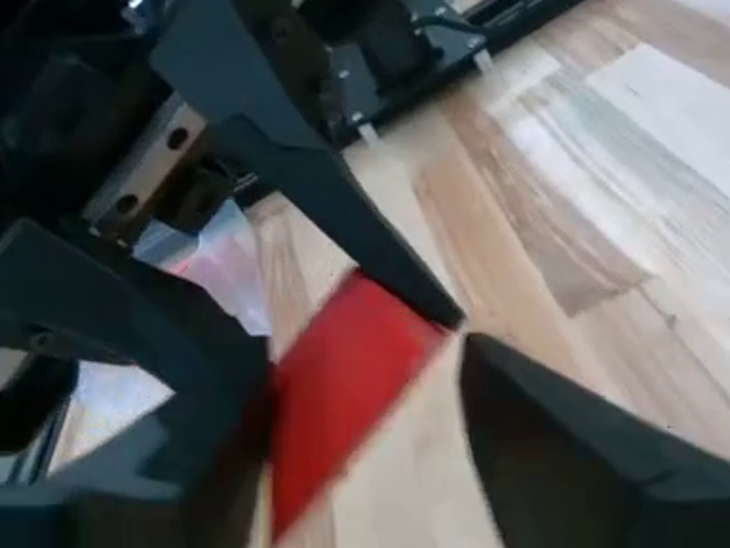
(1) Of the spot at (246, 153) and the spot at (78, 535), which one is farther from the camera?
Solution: The spot at (246, 153).
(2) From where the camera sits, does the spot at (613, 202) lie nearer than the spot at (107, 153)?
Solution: No.
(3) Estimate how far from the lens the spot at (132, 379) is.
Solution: 45.6 cm.
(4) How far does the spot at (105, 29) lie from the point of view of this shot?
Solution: 13.0 cm.
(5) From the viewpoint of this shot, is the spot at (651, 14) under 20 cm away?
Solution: No.
